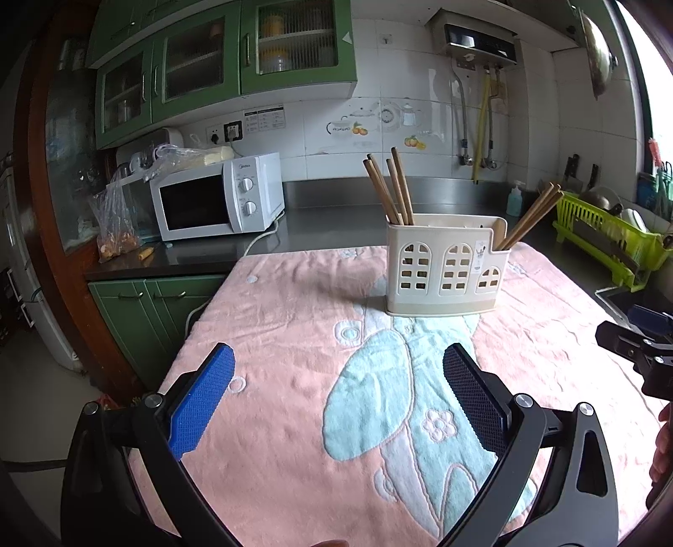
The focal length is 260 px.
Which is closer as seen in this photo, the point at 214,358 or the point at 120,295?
the point at 214,358

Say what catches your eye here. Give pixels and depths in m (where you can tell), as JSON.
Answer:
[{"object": "green dish rack", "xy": [609, 235]}, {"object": "plastic bag", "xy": [113, 222]}, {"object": "cream plastic utensil holder", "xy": [445, 269], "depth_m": 0.342}, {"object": "white microwave", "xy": [219, 197], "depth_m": 0.737}]

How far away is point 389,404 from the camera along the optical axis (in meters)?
0.251

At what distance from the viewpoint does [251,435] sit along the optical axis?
21.6 cm

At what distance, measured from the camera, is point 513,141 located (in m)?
0.905

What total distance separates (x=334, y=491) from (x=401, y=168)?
32.5 centimetres

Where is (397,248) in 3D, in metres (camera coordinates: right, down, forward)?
(0.078, -0.032, 0.340)

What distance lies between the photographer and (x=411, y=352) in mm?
316

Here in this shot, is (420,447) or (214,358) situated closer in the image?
(214,358)

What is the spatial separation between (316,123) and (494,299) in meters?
0.952

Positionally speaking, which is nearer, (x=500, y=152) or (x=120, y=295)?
(x=120, y=295)

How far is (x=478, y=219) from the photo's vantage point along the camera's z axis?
0.365 m

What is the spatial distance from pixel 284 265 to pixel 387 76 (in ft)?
3.006

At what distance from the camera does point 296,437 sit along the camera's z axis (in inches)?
8.55

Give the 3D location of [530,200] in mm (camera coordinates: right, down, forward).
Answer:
(861, -323, 900)

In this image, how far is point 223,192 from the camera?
729 millimetres

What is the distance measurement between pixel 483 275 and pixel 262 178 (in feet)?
2.202

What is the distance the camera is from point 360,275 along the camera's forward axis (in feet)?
1.662
